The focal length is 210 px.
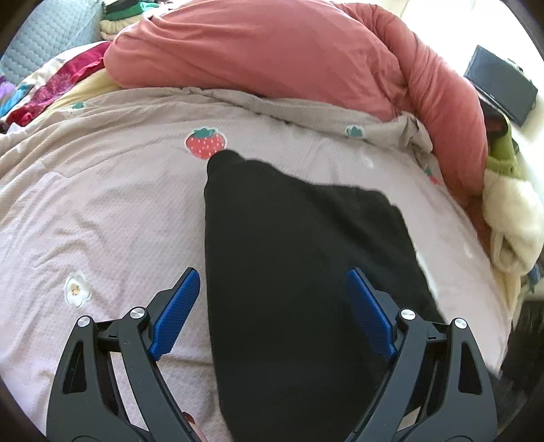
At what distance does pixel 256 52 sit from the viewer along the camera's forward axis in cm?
27.3

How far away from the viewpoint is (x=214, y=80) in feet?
1.04

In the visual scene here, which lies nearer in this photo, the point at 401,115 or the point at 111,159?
the point at 111,159

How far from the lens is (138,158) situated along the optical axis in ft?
0.73

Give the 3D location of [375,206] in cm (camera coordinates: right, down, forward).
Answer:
(10.0, -1.1, 18.6)

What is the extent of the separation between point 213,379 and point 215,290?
7.2cm

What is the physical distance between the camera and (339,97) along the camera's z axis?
33.6cm

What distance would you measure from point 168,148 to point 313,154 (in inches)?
8.40

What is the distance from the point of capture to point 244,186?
16.8 cm

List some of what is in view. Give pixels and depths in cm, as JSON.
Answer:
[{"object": "heaped pink duvet", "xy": [272, 58], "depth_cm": 28.2}, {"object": "black garment", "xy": [289, 255], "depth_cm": 13.6}, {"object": "pink bed", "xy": [102, 211], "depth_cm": 17.0}]

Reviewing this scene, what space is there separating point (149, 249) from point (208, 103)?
288 mm

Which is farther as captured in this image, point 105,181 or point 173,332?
point 105,181

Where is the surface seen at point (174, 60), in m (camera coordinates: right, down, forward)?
(-0.179, -0.289, 0.275)

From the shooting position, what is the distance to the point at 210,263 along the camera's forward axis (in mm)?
139

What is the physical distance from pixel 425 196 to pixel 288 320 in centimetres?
37.9

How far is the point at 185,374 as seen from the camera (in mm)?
111

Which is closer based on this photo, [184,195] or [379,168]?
[184,195]

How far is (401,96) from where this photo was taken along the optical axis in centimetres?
37.4
